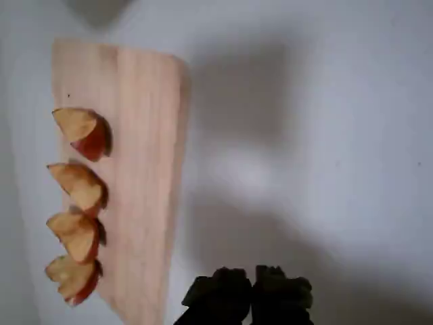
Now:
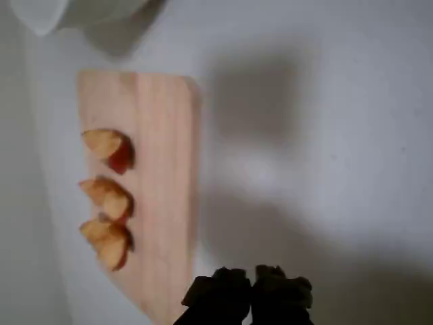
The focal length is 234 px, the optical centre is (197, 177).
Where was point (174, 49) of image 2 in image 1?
[164, 23]
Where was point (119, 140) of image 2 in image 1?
[94, 122]
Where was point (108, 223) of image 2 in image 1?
[78, 215]
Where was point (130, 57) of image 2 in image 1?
[114, 29]
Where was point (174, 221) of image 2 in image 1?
[151, 217]
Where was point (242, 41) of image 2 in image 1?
[243, 20]
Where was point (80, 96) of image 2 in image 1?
[54, 69]
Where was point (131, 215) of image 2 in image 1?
[104, 207]
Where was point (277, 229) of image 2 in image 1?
[263, 235]
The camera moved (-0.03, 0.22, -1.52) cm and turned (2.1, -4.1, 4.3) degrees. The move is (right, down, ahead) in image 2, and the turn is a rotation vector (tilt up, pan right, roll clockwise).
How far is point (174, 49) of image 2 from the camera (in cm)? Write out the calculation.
In image 1: (164, 23)
Lens distortion: small
Without the rotation = (164, 23) rotated by (-2.1, 4.1, -4.3) degrees = (171, 38)
Parallax in y = 38 − 49 = -11 px
Pixels from centre = 38 − 177 = -139 px
Depth = (focal length × move down − pixels from centre × move ahead) / parallax = (234 × 0.22 − (-139) × (-1.52)) / (-11) = (51.48 − 211.28) / (-11) = -159.8 / (-11) = 14.5 cm
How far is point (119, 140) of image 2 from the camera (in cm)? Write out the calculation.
In image 1: (94, 122)
Lens distortion: small
Without the rotation = (94, 122) rotated by (-2.1, 4.1, -4.3) degrees = (111, 139)
Parallax in x = 111 − 119 = -8 px, too small to triangulate
Estimated depth ≈ 17.6 cm
